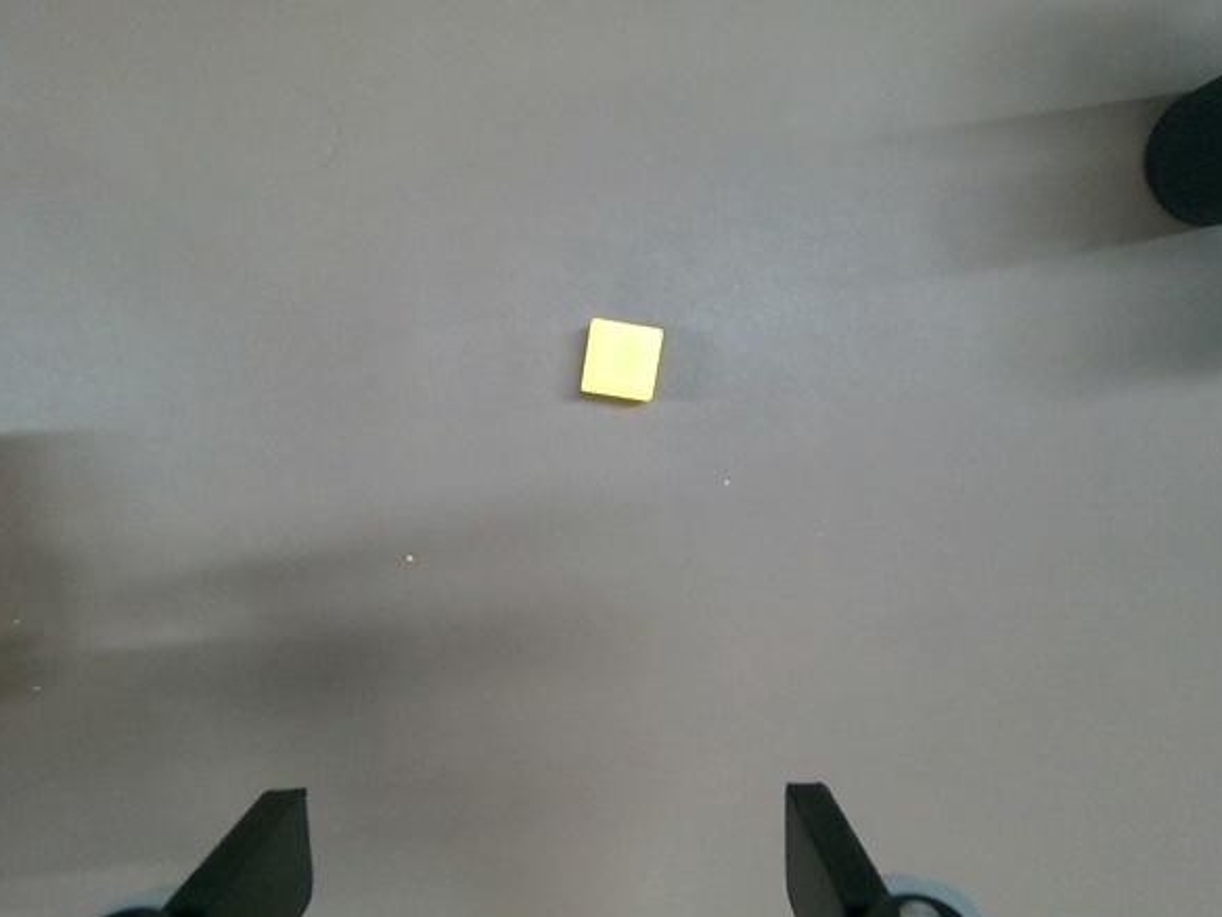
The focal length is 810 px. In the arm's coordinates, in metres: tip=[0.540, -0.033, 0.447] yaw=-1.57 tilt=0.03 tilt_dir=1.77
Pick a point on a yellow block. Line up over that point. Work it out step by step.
Yellow block: pixel (622, 350)
Where the gripper would land: (597, 513)
Offset right in the picture: about 0.020 m
Offset up in the picture: about 0.116 m
Picture right, in the arm's axes = (cos(yaw), sin(yaw)) = (cos(-1.57), sin(-1.57)) = (0.001, -1.000)
Picture up, in the arm's axes = (-sin(yaw), cos(yaw)) = (1.000, 0.001)
Move = offset right * picture right + offset up * picture up = 0.020 * (0.001, -1.000) + 0.116 * (1.000, 0.001) = (0.116, -0.020) m
Goal = tip + move = (0.540, -0.033) + (0.116, -0.020) = (0.656, -0.053) m
Distance to move = sqrt(0.116^2 + (-0.020)^2) = 0.118 m
Lined up before moving (within 0.02 m)? 0.118 >= 0.02, so no
